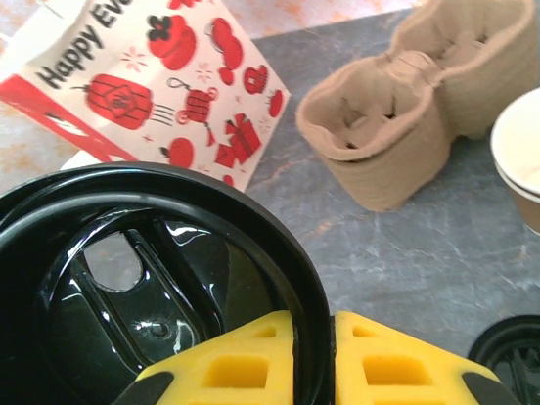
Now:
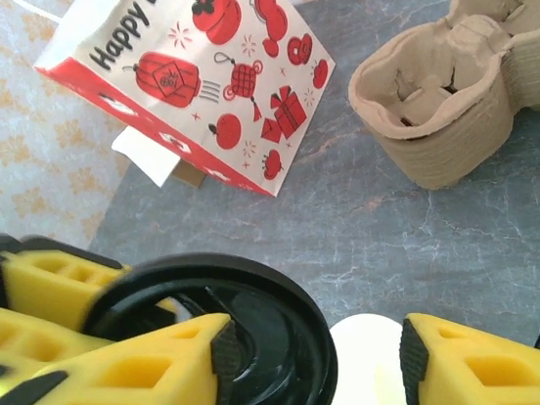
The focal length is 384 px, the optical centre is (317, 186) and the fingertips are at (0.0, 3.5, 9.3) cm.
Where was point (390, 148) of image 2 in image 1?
[335, 170]
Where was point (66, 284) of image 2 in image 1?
out of view
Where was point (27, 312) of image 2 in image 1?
out of view
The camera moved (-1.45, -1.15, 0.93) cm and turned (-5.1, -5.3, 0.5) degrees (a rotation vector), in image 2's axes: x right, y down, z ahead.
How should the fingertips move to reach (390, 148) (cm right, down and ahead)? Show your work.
Same point in image 1: (335, 170)
Lens distortion: small
Corrected for the turn = (335, 170) rotated by (5.1, 5.3, -0.5) degrees = (371, 135)
Shift in x = 371 − 390 = -19 px
Pixels from centre = 371 − 317 = 54 px
Depth = (focal length × move right − pixels from centre × move ahead) ÷ shift = (384 × (-1.45) − 54 × 0.93) ÷ (-19) = (-556.8 − 50.22) ÷ (-19) = -607.02 ÷ (-19) = 31.9 cm
Right of the camera = (x − centre x) × depth ÷ focal length = (390 − 317) × 31.9 ÷ 384 = 6.1 cm
Down from the camera = (y − centre y) × depth ÷ focal length = (148 − 186) × 31.9 ÷ 384 = -3.2 cm
Offset = (right, down, depth) − fingertips = (6.1, -3.2, 31.9) − (0.0, 3.5, 9.3) = (6.1, -6.7, 22.6) cm
Between the fingers? no
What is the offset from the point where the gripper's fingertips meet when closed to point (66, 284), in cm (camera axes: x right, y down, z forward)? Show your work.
Same point in image 1: out of view, so can't triangulate
Depth ≈ 13.2 cm
Right of the camera = (x − centre x) × depth ÷ focal length = (66 − 317) × 13.2 ÷ 384 = -8.6 cm
Down from the camera = (y − centre y) × depth ÷ focal length = (284 − 186) × 13.2 ÷ 384 = 3.4 cm
Offset = (right, down, depth) − fingertips = (-8.6, 3.4, 13.2) − (0.0, 3.5, 9.3) = (-8.6, -0.1, 3.9) cm
Between the fingers? no
